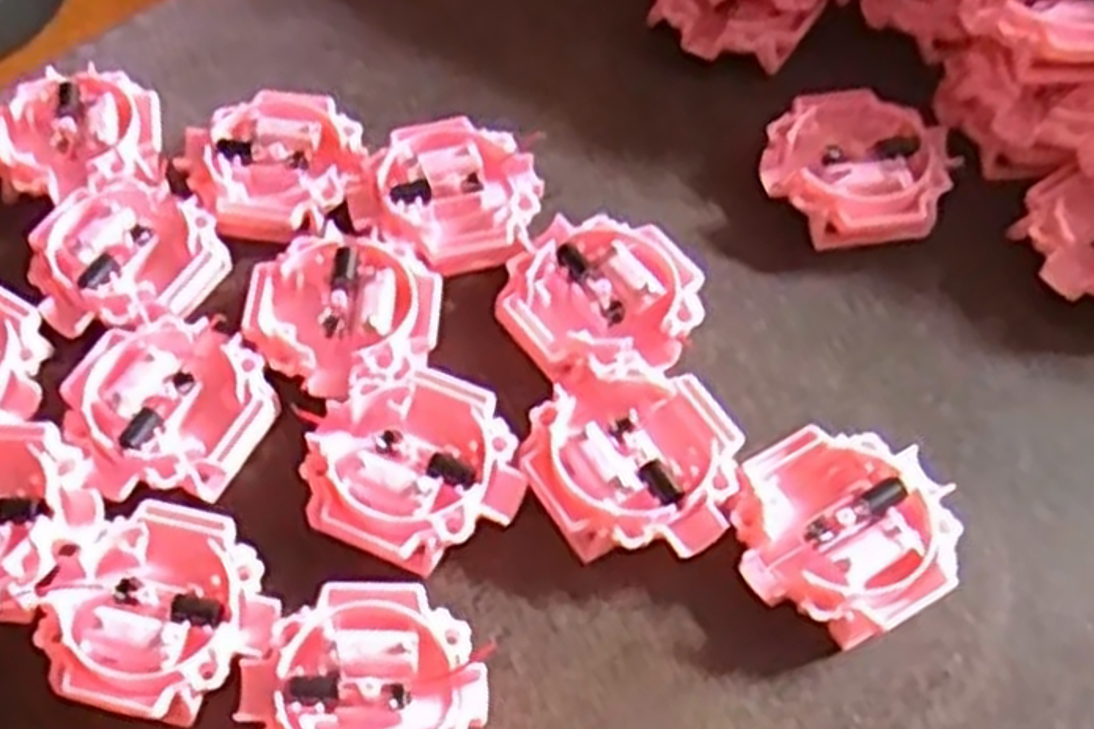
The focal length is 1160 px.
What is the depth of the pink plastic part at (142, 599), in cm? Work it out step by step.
Endpoints: (231, 520), (58, 696)
True size ≈ 5.9 cm
Size in the image = √((231 - 58)² + (696 - 520)²) = 247 px
Depth = focal length × true size / size in the image = 1160 × 5.9 / 247 = 27.7 cm
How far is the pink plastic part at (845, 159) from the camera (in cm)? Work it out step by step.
Endpoints: (759, 162), (955, 162)
True size ≈ 5.9 cm
Size in the image = 955 - 759 = 196 px
Depth = focal length × true size / size in the image = 1160 × 5.9 / 196 = 34.9 cm
